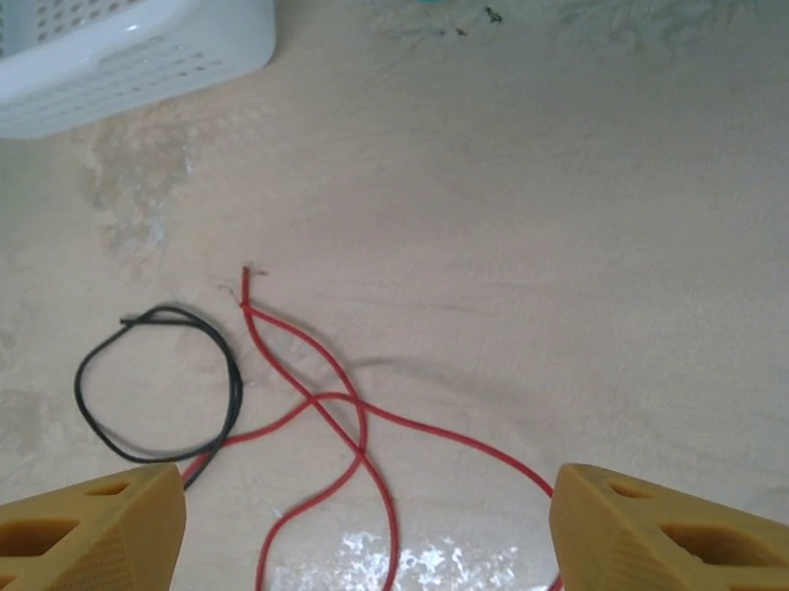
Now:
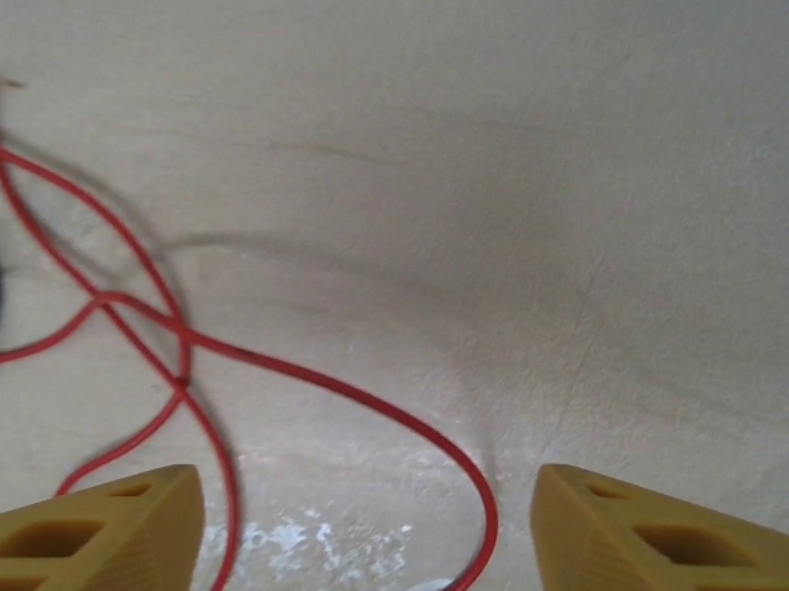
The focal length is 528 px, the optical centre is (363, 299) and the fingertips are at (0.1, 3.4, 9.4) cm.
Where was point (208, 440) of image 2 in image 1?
[378, 491]
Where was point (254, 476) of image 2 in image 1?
[408, 515]
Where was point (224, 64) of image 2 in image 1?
[390, 261]
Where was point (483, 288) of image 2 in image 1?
[552, 387]
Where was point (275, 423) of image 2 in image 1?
[422, 477]
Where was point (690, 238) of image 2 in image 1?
[675, 353]
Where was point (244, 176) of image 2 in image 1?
[402, 323]
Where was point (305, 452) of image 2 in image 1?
[442, 497]
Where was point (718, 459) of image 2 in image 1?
[715, 492]
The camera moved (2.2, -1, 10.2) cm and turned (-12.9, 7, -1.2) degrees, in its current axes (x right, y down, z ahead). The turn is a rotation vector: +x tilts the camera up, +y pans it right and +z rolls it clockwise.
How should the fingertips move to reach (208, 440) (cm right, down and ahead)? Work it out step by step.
Same point in image 1: (378, 491)
Lens distortion: small
With the camera's turn undone = (378, 491) rotated by (12.9, -7, 1.2) degrees = (311, 365)
Disparity in x = 311 - 208 = 103 px
Pixels from centre = 311 - 363 = -52 px
Depth = (focal length * move right - pixels from centre * move ahead) / disparity = (528 * 2.2 - (-52) * 10.2) / 103 = (1161.6 - (-530.4)) / 103 = 1692 / 103 = 16.4 cm
Right of the camera = (x - centre x) * depth / focal length = (208 - 363) * 16.4 / 528 = -4.8 cm
Down from the camera = (y - centre y) * depth / focal length = (440 - 299) * 16.4 / 528 = 4.4 cm
From the fingertips = (right, down, depth) - fingertips = (-4.8, 4.4, 16.4) - (0.1, 3.4, 9.4) = (-4.9, 1.0, 7.0) cm
Would the fingertips close on that exact spot? no
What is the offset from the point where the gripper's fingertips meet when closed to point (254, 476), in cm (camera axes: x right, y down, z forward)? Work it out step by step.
Same point in image 1: (408, 515)
Lens distortion: small
With the camera's turn undone = (408, 515) rotated by (12.9, -7, 1.2) degrees = (339, 386)
Disparity in y = 386 - 476 = -90 px
Pixels from centre = 386 - 299 = 87 px
Depth = (focal length * move down - pixels from centre * move ahead) / disparity = (528 * (-1) - 87 * 10.2) / (-90) = (-528 - 887.4) / (-90) = -1415.4 / (-90) = 15.7 cm
Right of the camera = (x - centre x) * depth / focal length = (254 - 363) * 15.7 / 528 = -3.2 cm
Down from the camera = (y - centre y) * depth / focal length = (476 - 299) * 15.7 / 528 = 5.3 cm
From the fingertips = (right, down, depth) - fingertips = (-3.2, 5.3, 15.7) - (0.1, 3.4, 9.4) = (-3.3, 1.9, 6.3) cm
Would the fingertips close on that exact spot? no
